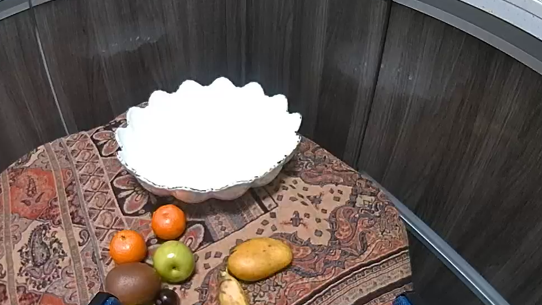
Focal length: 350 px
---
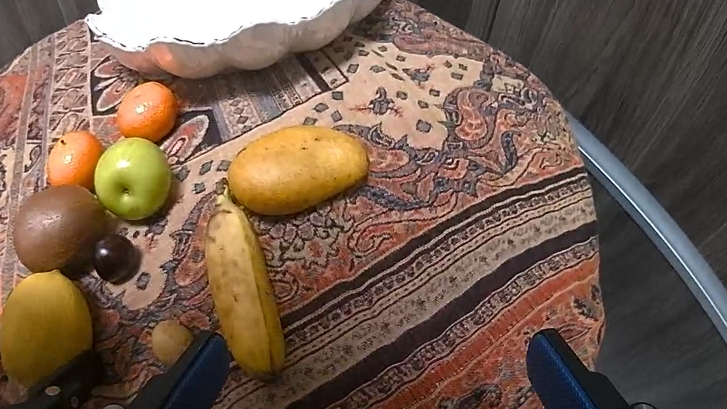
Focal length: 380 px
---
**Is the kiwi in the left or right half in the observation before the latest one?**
left

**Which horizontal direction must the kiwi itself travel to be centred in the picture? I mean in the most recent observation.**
right

